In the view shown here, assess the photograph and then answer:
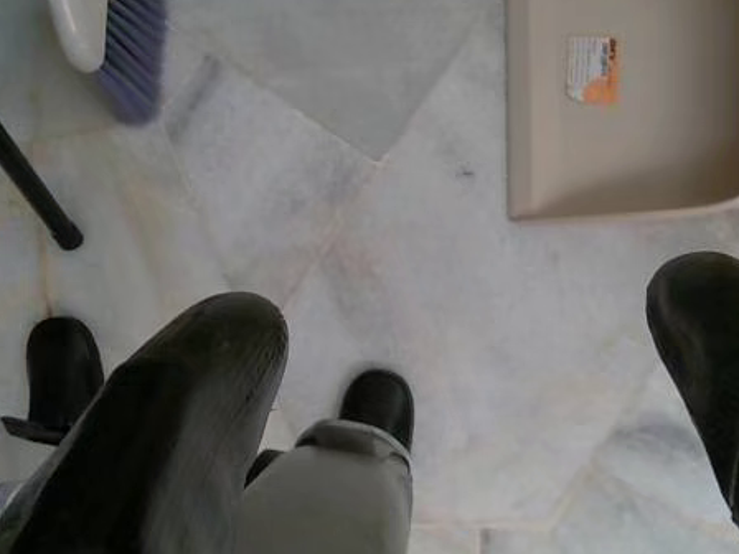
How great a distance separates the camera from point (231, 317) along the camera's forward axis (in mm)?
92

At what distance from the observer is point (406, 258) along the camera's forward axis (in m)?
0.665

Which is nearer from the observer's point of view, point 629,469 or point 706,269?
point 706,269

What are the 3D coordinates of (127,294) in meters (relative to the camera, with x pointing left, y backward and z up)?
(0.243, -0.686, -0.018)

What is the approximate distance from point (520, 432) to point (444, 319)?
133mm

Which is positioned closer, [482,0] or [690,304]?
[690,304]

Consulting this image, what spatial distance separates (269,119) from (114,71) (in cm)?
14.7

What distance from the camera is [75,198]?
0.691m

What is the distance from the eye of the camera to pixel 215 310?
3.66 inches

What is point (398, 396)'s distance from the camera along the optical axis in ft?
2.122

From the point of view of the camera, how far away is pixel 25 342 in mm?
692

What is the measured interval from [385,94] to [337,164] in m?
0.083

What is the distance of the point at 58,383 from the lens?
0.654 m

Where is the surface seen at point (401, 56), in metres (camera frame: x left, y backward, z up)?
(-0.032, -0.668, 0.217)

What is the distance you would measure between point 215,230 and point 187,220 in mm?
30

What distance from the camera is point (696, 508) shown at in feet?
2.086

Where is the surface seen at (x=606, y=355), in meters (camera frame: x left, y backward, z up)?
(-0.230, -0.645, -0.076)

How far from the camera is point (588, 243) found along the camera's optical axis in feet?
2.124

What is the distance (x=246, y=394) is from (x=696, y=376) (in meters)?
0.057

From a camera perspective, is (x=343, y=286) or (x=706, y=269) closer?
(x=706, y=269)

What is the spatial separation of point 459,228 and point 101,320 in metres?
0.371
